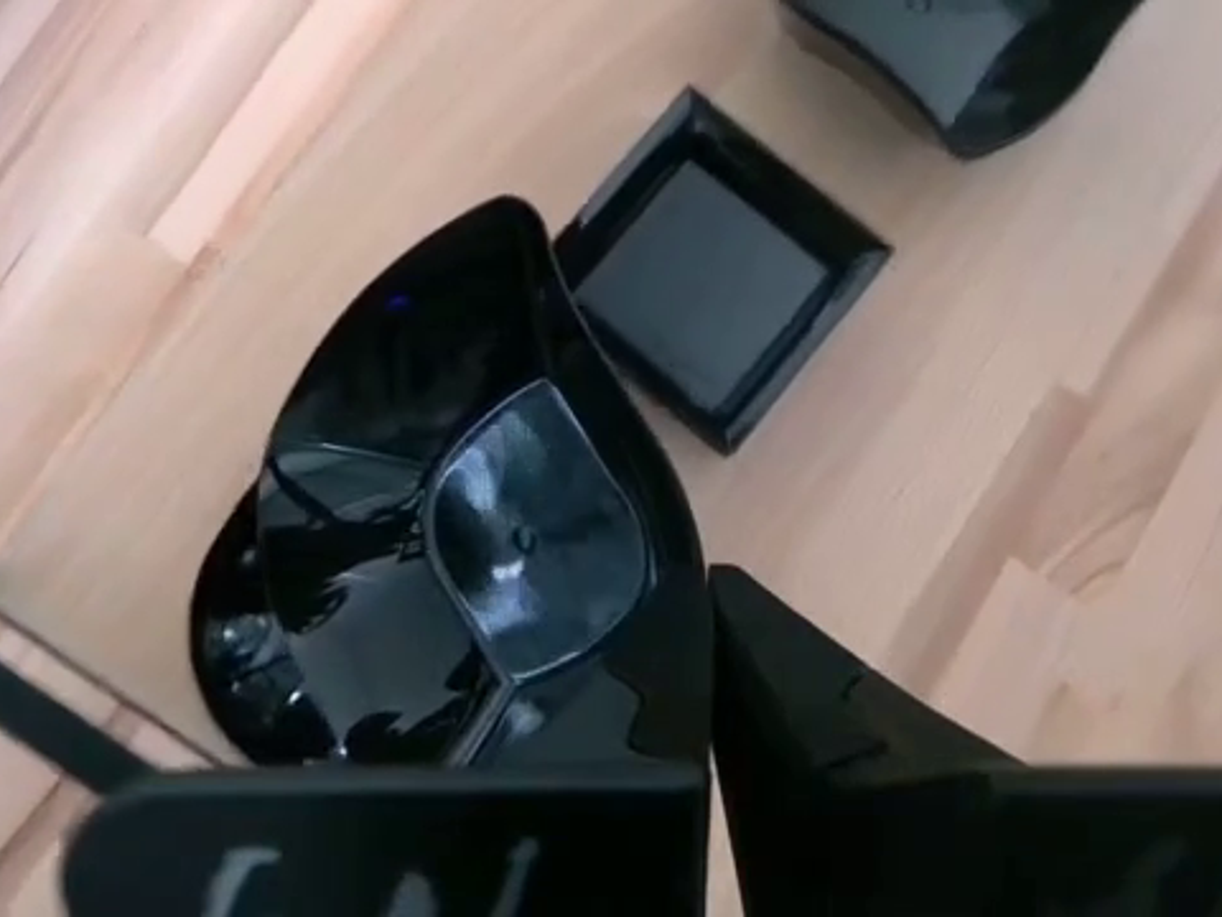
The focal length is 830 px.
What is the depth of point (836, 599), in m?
0.205
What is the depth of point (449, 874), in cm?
3.5
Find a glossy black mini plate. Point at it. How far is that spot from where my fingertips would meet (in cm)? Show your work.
Where the fingertips would meet: at (712, 611), depth ≈ 11.0 cm
Glossy black mini plate: at (716, 258), depth ≈ 19.3 cm
Forward = object depth − fingertip depth = 19.3 − 11.0 = 8.3 cm
Right of the fingertips ≈ 0.9 cm
Down from the fingertips ≈ -6.8 cm
Straight-line distance = √(forward² + right² + down²) = √(8.3² + 0.9² + (-6.8)²) = 10.8 cm
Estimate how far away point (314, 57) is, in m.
0.363
